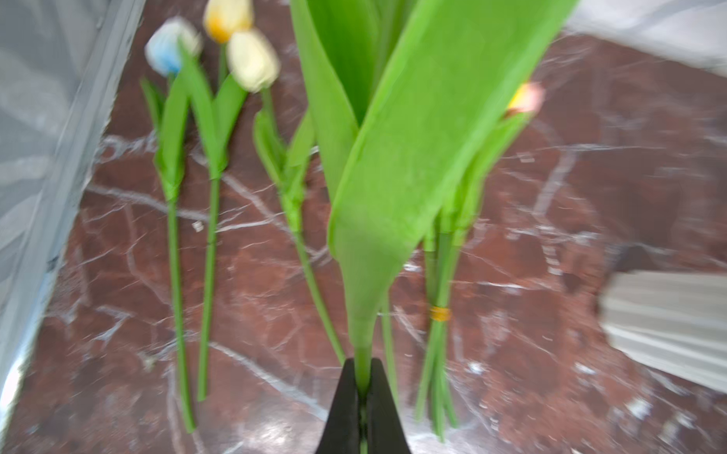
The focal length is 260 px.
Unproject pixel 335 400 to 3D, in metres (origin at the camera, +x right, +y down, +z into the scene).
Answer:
(-0.008, 0.046, 0.074)

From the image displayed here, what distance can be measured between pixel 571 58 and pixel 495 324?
29.1cm

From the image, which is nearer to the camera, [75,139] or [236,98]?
[236,98]

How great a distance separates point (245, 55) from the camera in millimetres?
223

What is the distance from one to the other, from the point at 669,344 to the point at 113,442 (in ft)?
1.482

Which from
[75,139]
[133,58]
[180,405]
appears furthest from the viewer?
[75,139]

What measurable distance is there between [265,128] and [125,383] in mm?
230

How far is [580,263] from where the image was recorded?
26.9cm

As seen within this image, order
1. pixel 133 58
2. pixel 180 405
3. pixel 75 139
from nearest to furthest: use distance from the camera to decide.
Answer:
pixel 180 405 → pixel 133 58 → pixel 75 139

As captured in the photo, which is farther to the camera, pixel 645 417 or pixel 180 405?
pixel 645 417

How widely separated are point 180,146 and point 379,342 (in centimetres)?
23.8

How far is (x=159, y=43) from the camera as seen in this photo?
0.712 ft

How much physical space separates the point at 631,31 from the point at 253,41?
45.3cm

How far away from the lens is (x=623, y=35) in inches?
12.42

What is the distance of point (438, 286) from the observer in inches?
9.22

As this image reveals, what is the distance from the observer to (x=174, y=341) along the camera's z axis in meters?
0.223

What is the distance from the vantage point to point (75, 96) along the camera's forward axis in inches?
11.06

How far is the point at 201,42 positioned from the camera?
25.2 cm

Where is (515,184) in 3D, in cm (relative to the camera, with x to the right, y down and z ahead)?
(15.8, -4.2, 27.0)

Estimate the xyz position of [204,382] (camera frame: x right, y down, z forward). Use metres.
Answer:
(-0.134, 0.122, 0.222)

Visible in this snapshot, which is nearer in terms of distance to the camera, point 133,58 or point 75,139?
point 133,58

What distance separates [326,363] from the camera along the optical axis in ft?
0.767

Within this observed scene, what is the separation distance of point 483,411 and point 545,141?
264 mm
